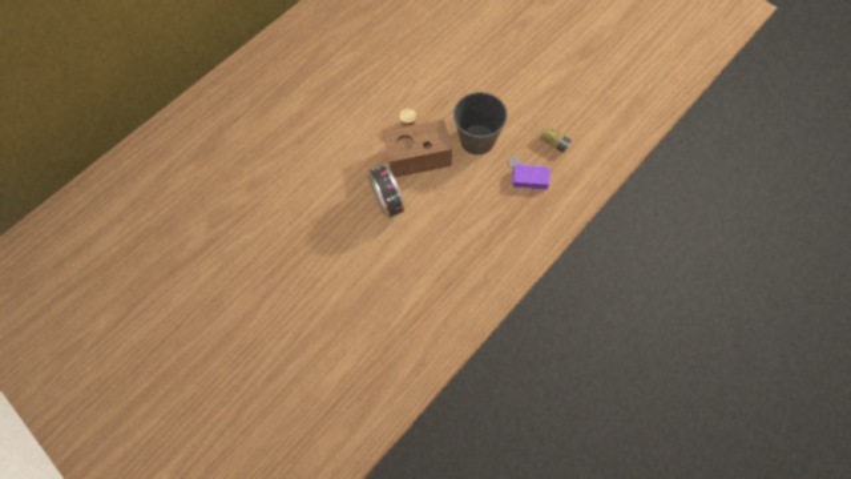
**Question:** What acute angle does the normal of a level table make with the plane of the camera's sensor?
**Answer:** 68 deg

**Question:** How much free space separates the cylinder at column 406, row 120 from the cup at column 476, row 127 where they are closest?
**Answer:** 3.0 in

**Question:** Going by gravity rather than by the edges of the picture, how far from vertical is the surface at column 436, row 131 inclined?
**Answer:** 90 deg

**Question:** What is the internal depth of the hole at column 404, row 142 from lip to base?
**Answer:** 0.3 in

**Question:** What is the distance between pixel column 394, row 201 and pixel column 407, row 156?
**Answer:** 3.6 in

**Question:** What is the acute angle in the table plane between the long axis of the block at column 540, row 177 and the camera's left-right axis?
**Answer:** 6 deg

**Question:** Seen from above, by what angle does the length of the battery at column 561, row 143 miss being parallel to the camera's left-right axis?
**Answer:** 38 deg

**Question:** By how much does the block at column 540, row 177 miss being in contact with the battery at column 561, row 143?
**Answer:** 1.7 in

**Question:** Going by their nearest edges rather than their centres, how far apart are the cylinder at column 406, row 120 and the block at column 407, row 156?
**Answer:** 1.0 in

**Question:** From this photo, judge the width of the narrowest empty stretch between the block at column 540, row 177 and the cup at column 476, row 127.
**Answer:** 2.0 in

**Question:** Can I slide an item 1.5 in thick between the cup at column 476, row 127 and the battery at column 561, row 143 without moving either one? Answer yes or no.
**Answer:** Yes

